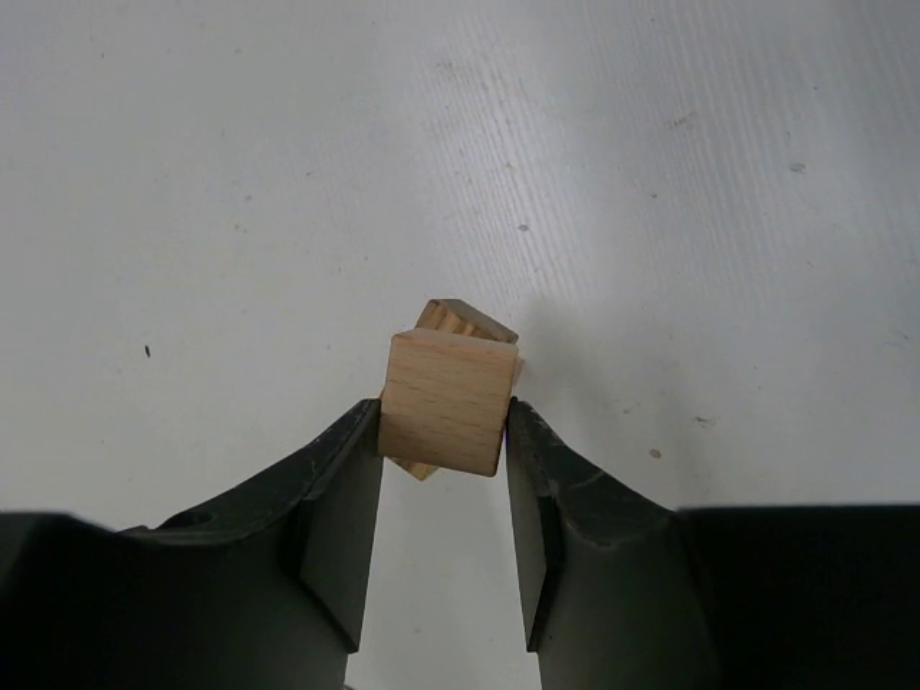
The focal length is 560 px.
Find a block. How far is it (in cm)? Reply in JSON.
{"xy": [446, 398], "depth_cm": 13.2}
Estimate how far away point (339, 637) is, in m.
0.097
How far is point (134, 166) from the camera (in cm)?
36.2
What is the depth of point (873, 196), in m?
0.237
